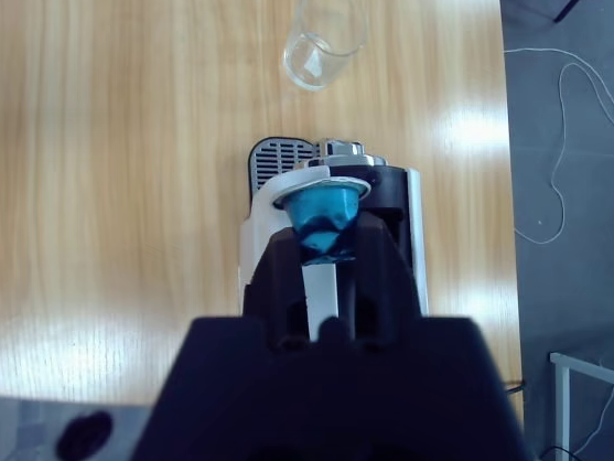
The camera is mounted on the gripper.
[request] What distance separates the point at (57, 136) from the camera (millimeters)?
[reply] about 324 mm
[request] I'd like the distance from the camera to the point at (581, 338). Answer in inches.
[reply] about 60.9 in
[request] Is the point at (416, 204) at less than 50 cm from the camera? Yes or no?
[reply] yes
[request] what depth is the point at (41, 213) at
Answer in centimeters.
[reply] about 31.8 cm
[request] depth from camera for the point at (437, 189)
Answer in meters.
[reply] about 0.455 m
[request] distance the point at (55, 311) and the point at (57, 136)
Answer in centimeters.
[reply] about 16.4 cm
